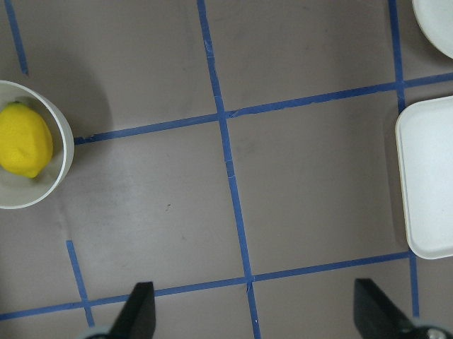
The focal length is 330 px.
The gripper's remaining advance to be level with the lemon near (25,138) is 24 centimetres.
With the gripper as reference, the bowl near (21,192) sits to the left.
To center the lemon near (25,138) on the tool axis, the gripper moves 25 centimetres left and 7 centimetres up.
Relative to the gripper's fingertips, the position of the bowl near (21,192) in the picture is higher.
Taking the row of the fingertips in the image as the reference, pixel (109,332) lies below it.
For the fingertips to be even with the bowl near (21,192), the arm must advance 26 centimetres.
